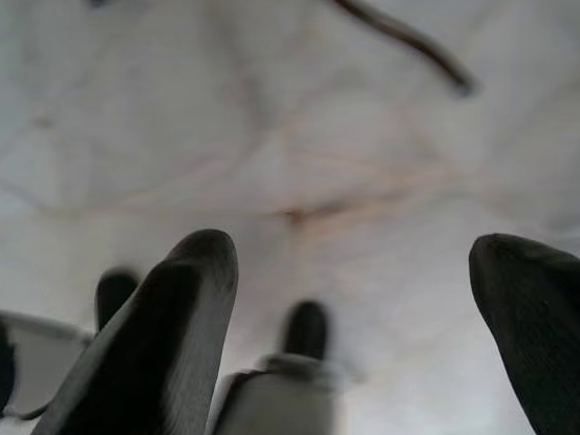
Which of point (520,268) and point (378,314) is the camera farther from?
Point (378,314).
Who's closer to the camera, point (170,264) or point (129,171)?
Point (170,264).
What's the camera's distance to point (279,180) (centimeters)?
65.0 cm.
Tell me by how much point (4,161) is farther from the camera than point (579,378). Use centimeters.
67.4 cm.
